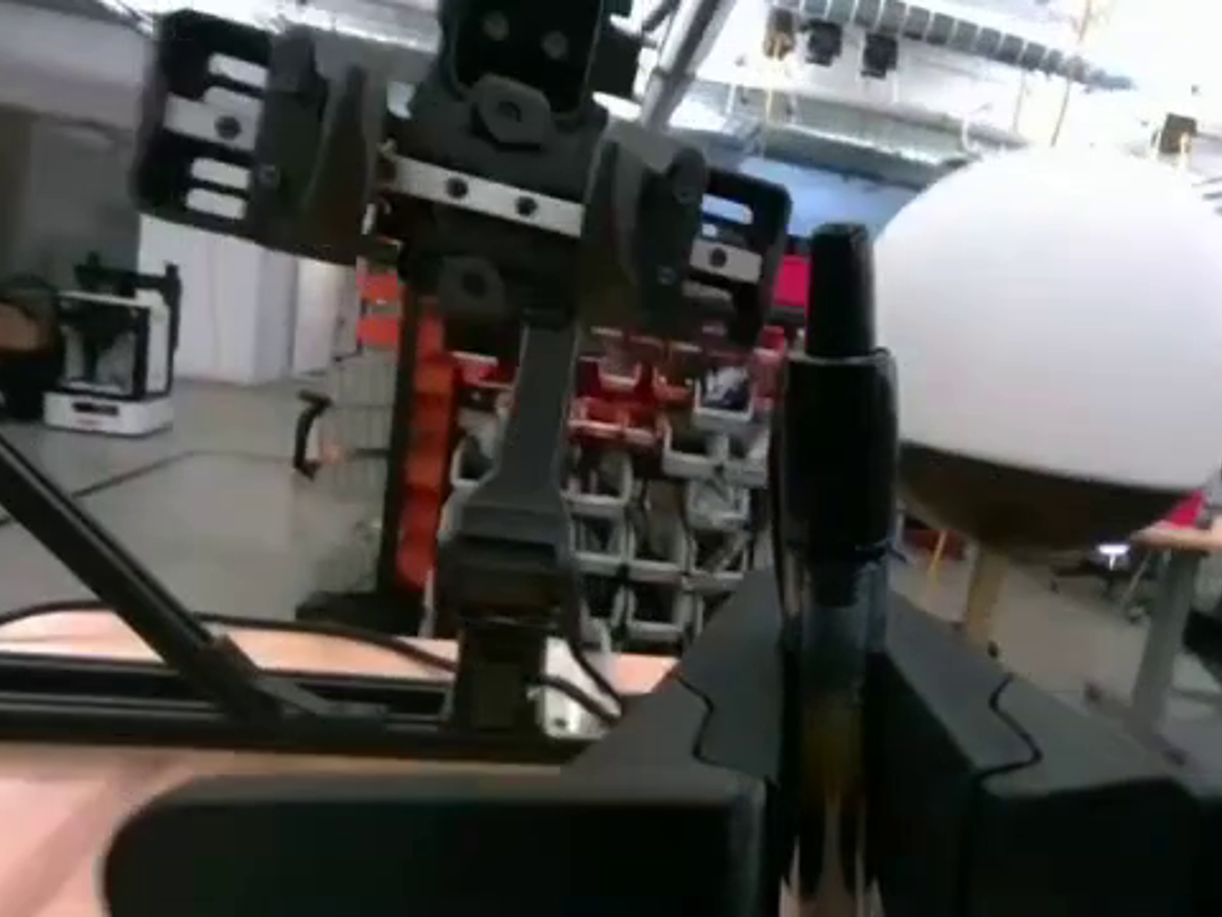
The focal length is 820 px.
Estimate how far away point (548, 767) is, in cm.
50.9
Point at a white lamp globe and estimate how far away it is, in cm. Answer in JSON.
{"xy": [1070, 329], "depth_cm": 34.3}
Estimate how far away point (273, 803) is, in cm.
3.4
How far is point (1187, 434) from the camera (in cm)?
34.9
